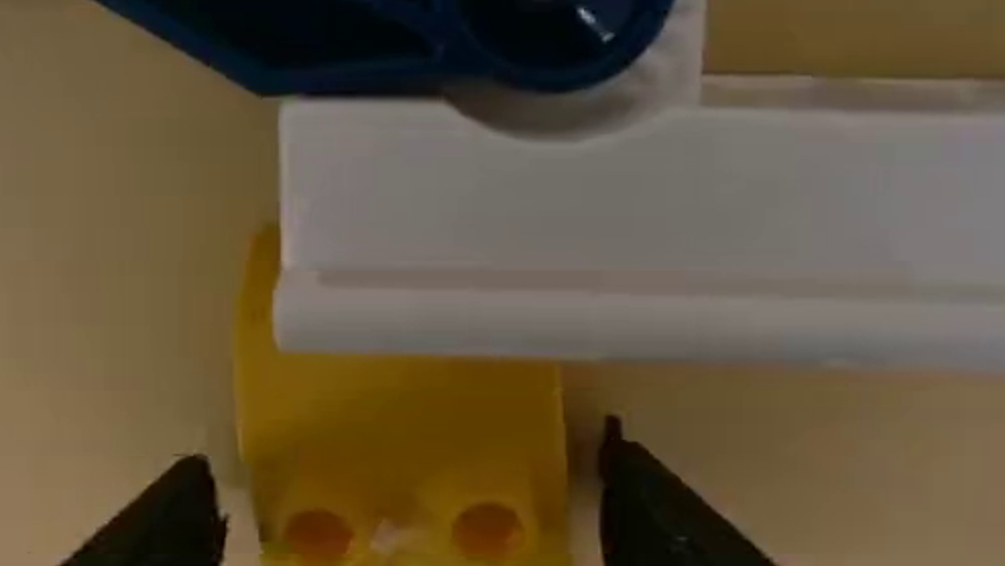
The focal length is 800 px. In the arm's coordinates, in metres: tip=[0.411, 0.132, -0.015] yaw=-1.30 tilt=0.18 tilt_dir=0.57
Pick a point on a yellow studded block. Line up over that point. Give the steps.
Yellow studded block: pixel (409, 489)
Going straight down, the gripper lands at: (410, 491)
Offset right in the picture ≈ 0.001 m
Offset up in the picture ≈ 0.011 m
Picture right, in the arm's axes = (cos(yaw), sin(yaw)) = (cos(-1.30), sin(-1.30)) = (0.267, -0.964)
Picture up, in the arm's axes = (-sin(yaw), cos(yaw)) = (0.964, 0.267)
Move = offset right × picture right + offset up × picture up = 0.001 × (0.267, -0.964) + 0.011 × (0.964, 0.267) = (0.011, 0.002) m
New position = tip + move = (0.411, 0.132) + (0.011, 0.002) = (0.422, 0.134) m
Distance to move = √(0.011² + 0.002²) = 0.011 m
Lined up to begin with (within 0.02 m)? 0.011 < 0.02, so yes
